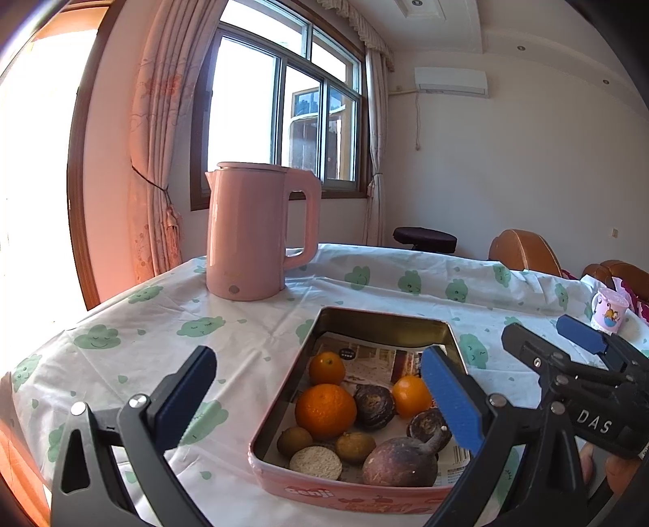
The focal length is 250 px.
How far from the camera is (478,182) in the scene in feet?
6.395

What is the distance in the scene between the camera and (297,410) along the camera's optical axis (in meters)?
0.165

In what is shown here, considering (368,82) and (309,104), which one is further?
(368,82)

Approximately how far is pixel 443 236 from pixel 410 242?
0.329 m

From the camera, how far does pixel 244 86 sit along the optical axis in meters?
1.053

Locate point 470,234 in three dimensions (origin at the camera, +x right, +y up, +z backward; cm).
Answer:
(155.3, 43.7, -214.6)

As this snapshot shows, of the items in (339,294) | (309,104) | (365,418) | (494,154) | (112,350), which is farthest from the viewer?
(494,154)

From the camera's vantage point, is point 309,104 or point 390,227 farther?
point 390,227

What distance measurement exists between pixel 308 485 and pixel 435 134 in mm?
2787

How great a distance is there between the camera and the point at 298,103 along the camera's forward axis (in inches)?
57.09

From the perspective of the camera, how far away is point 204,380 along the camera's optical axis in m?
0.089

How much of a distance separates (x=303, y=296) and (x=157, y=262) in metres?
0.682

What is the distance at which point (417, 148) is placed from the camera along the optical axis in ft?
7.188

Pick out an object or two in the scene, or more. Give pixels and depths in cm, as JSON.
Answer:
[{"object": "pink kettle", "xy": [254, 231], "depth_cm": 36.2}, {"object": "purple-brown fruit", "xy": [400, 462], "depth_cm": 9.7}, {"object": "pink tin", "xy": [284, 489], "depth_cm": 10.7}]

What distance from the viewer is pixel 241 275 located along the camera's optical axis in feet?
1.221

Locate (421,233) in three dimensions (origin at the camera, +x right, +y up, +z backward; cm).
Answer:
(91.9, 38.9, -204.3)

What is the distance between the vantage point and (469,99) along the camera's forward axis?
1684 mm

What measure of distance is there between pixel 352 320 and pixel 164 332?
24.0cm
